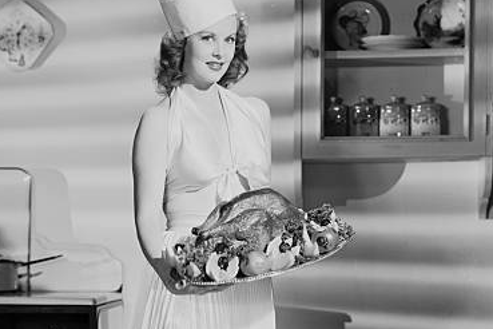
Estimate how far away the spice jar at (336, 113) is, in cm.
396.5
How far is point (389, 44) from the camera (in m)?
3.96
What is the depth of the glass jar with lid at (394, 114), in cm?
398.8
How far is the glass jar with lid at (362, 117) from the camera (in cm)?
399.0
